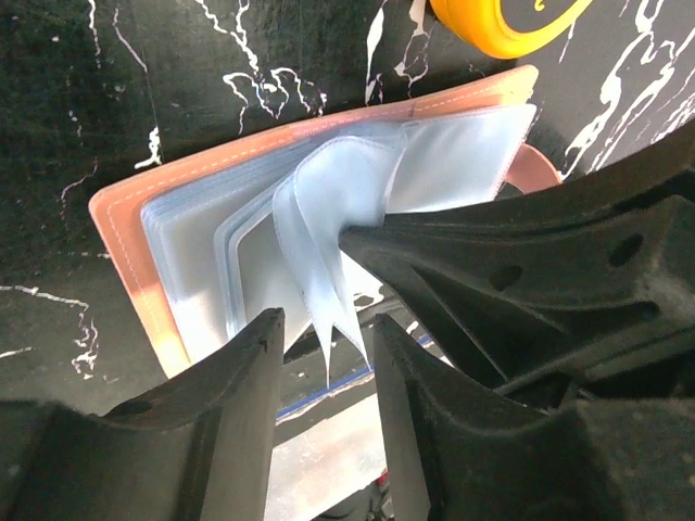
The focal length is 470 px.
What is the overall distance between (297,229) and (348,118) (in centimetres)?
3.8

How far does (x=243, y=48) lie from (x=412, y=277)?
9.2 cm

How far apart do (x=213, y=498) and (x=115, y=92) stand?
3.44 inches

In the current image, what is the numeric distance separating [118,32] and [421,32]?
85 mm

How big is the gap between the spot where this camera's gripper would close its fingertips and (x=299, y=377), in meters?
0.150

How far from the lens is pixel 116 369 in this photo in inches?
6.95

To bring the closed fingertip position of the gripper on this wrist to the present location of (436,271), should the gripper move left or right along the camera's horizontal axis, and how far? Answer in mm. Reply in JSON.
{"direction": "right", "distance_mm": 36}

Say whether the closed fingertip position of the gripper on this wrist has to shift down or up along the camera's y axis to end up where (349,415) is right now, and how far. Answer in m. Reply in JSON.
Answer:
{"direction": "down", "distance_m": 0.112}

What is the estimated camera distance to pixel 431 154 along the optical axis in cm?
17.0

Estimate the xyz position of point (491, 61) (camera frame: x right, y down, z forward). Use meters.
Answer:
(0.050, -0.070, 0.166)

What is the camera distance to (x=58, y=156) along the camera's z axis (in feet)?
0.349

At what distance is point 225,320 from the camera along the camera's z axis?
0.590 feet

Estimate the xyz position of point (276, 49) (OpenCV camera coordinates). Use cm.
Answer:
(-1.8, -5.3, 11.7)

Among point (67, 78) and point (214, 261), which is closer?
point (67, 78)

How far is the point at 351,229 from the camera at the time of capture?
0.168 metres

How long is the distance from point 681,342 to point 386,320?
6.9 centimetres

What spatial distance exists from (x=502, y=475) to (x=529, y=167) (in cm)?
18.8

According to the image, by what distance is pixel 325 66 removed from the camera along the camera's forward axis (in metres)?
0.130

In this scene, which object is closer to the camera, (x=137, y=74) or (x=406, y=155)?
(x=137, y=74)

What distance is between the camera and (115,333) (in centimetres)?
16.2

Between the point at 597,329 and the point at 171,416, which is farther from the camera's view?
the point at 597,329

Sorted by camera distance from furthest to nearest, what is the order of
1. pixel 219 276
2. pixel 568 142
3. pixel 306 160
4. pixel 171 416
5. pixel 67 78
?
pixel 568 142, pixel 219 276, pixel 306 160, pixel 67 78, pixel 171 416

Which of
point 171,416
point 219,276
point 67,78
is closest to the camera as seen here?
point 171,416

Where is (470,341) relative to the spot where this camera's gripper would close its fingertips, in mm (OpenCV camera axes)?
(50, 9, 16)

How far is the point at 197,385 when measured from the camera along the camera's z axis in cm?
8.5

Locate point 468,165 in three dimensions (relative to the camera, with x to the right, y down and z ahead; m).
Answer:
(0.047, -0.037, 0.185)

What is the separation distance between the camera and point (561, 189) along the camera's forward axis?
12.9cm
